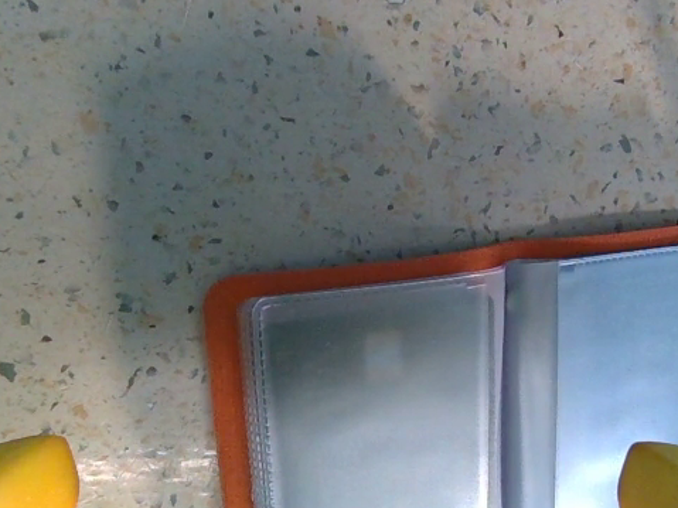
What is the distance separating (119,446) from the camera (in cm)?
12.1

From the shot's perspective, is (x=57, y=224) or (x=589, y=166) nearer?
(x=57, y=224)

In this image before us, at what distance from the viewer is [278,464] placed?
4.87 inches

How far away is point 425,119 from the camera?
129mm

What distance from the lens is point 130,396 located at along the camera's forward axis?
12.0 cm

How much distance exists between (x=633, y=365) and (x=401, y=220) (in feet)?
0.235

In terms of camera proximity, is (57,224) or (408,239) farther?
(408,239)

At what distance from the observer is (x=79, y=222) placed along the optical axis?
0.113 meters

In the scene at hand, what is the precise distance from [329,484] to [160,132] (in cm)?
8.6

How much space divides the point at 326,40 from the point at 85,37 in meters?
0.049

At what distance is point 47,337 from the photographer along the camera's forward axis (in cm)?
11.4

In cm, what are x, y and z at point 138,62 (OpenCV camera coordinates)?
(-4.0, -3.8, 11.1)

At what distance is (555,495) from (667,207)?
8.3cm

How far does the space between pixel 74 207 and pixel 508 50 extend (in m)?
0.104

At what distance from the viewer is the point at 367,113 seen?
0.409 ft

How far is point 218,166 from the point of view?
118mm

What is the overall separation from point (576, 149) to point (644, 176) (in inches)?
0.90

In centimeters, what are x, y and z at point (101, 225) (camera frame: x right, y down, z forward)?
(-4.9, -0.6, 11.4)

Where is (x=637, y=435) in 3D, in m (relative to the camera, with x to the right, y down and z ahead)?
(0.079, 0.048, 0.143)

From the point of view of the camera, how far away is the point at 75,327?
0.115 m

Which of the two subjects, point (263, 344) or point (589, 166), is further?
point (589, 166)
